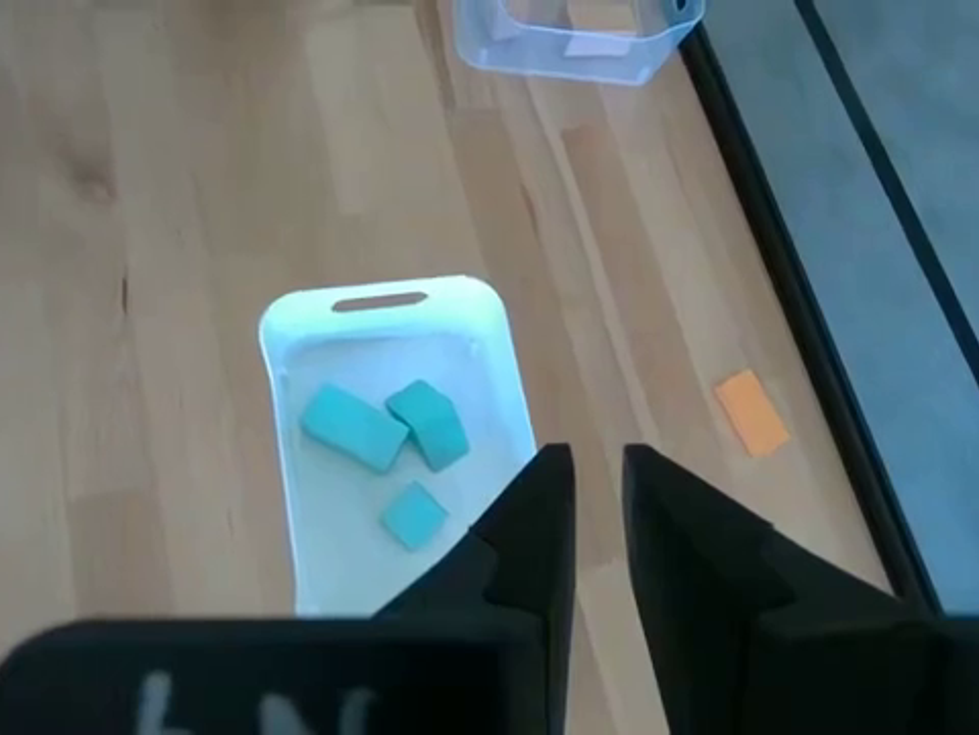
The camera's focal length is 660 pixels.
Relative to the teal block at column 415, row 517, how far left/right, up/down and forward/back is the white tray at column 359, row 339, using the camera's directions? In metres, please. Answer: left 0.045, up 0.109, forward 0.047
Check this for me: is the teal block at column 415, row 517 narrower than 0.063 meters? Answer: yes
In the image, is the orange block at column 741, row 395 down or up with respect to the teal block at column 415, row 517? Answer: up
